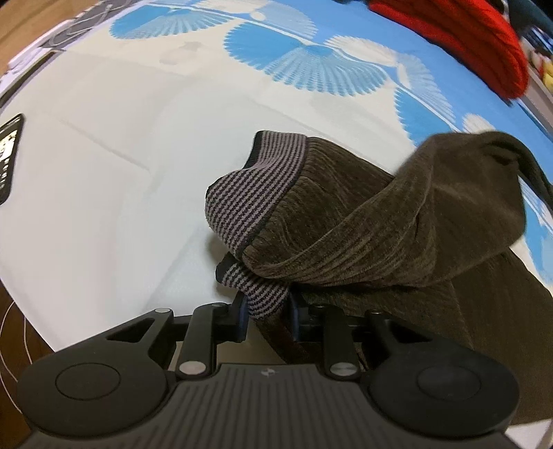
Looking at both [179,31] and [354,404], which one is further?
[179,31]

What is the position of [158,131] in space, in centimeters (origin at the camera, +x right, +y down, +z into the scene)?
(-12.1, -10.9, 24.7)

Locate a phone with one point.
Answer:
[8, 155]

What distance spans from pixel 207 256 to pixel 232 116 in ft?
0.52

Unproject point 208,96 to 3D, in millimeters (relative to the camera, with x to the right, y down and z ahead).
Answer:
(-73, -161, 273)

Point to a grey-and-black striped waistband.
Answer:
(252,197)

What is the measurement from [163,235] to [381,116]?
1.008 ft

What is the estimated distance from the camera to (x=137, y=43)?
0.999ft

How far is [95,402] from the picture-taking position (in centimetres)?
3.9

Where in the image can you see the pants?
(397, 235)

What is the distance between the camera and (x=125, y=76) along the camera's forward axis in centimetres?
27.3

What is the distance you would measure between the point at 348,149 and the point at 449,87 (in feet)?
1.29

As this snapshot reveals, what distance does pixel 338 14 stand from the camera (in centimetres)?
43.6

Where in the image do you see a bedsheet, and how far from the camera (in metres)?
[103, 172], 0.221 metres

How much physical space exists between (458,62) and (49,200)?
0.97 meters

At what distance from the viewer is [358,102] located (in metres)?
0.31

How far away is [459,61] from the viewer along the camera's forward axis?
48.8cm

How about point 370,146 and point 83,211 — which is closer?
point 83,211

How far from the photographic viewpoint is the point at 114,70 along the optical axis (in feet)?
0.90

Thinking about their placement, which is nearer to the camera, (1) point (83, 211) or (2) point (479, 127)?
(1) point (83, 211)

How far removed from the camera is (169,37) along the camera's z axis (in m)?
0.32

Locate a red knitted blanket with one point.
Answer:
(459, 38)
